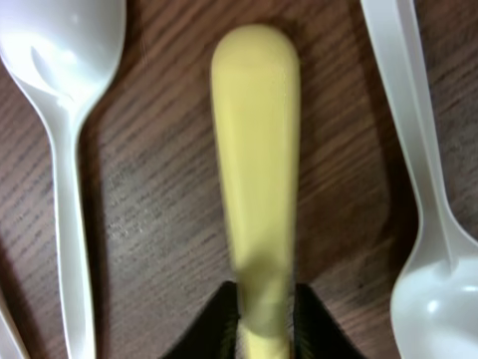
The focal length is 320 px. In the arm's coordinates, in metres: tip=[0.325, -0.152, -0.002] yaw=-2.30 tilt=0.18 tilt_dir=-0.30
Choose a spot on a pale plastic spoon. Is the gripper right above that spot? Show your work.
Pale plastic spoon: pixel (461, 314)
Where the gripper would land: (264, 297)
Gap right in the image ~ 0.058 m
Gap up in the image ~ -0.005 m
Image right, in the arm's axes = (cos(yaw), sin(yaw)) = (cos(-2.30), sin(-2.30)) = (-0.666, -0.746)
Image up, in the arm's axes = (-sin(yaw), cos(yaw)) = (0.746, -0.666)
Move = gap right * image right + gap up * image up = 0.058 * (-0.666, -0.746) + (-0.005) * (0.746, -0.666) = (-0.042, -0.040) m
Goal = tip + move = (0.325, -0.152) + (-0.042, -0.040) = (0.283, -0.192) m
Length of the move = sqrt((-0.042)**2 + (-0.040)**2) = 0.058 m
Lined up (within 0.02 m)? 0.058 >= 0.02, so no
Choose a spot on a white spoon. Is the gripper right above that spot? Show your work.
White spoon: pixel (59, 38)
Where the gripper would land: (264, 297)
Gap right in the image ~ -0.056 m
Gap up in the image ~ 0.072 m
Image right, in the arm's axes = (cos(yaw), sin(yaw)) = (cos(-2.30), sin(-2.30)) = (-0.666, -0.746)
Image up, in the arm's axes = (-sin(yaw), cos(yaw)) = (0.746, -0.666)
Move = gap right * image right + gap up * image up = -0.056 * (-0.666, -0.746) + 0.072 * (0.746, -0.666) = (0.091, -0.006) m
Goal = tip + move = (0.325, -0.152) + (0.091, -0.006) = (0.416, -0.158) m
Length of the move = sqrt(0.091**2 + (-0.006)**2) = 0.091 m
Lined up (within 0.02 m)? 0.091 >= 0.02, so no
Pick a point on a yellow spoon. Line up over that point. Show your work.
Yellow spoon: pixel (255, 60)
Where the gripper would land: (264, 297)
Gap right in the image ~ -0.003 m
Gap up in the image ~ 0.066 m
Image right, in the arm's axes = (cos(yaw), sin(yaw)) = (cos(-2.30), sin(-2.30)) = (-0.666, -0.746)
Image up, in the arm's axes = (-sin(yaw), cos(yaw)) = (0.746, -0.666)
Move = gap right * image right + gap up * image up = -0.003 * (-0.666, -0.746) + 0.066 * (0.746, -0.666) = (0.051, -0.042) m
Goal = tip + move = (0.325, -0.152) + (0.051, -0.042) = (0.376, -0.194) m
Length of the move = sqrt(0.051**2 + (-0.042)**2) = 0.066 m
Lined up before moving (within 0.02 m)? 0.066 >= 0.02, so no
